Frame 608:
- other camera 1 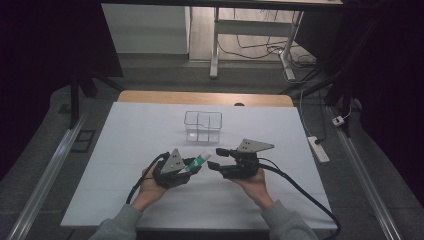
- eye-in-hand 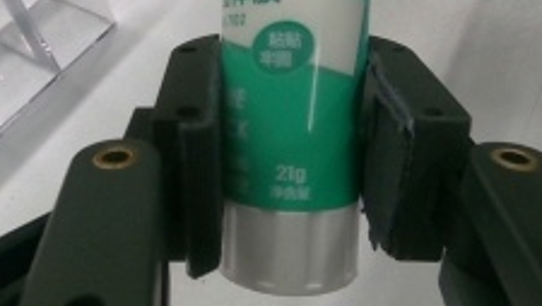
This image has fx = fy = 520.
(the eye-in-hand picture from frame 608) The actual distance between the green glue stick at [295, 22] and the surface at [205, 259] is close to four centimetres.
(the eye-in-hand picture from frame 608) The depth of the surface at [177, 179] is nine centimetres.
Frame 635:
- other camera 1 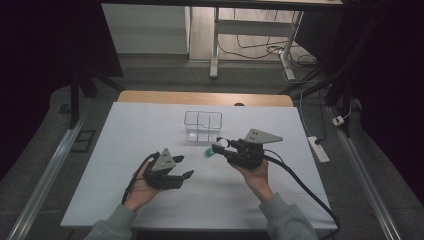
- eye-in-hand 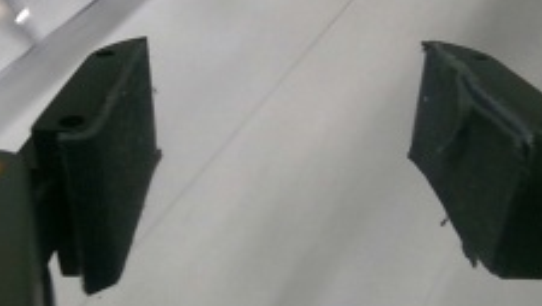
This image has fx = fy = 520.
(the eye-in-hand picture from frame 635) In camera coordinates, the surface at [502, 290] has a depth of eighteen centimetres.
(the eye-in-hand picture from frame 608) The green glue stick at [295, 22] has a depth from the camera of nine centimetres.
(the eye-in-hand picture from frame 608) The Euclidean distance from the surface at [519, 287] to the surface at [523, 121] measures seventeen centimetres.
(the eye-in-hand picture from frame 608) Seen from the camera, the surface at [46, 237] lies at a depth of six centimetres.
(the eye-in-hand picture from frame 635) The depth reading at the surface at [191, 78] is twenty-three centimetres.
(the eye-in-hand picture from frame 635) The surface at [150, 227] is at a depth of nineteen centimetres.
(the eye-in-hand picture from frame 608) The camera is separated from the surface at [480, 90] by twenty-two centimetres.
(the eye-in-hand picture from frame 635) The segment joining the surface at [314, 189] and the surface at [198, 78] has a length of seven centimetres.
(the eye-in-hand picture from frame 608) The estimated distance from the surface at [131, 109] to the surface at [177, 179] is sixteen centimetres.
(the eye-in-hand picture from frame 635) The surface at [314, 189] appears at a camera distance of twenty centimetres.
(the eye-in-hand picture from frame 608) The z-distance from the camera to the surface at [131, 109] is twenty-three centimetres.
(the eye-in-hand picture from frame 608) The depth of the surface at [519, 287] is six centimetres.
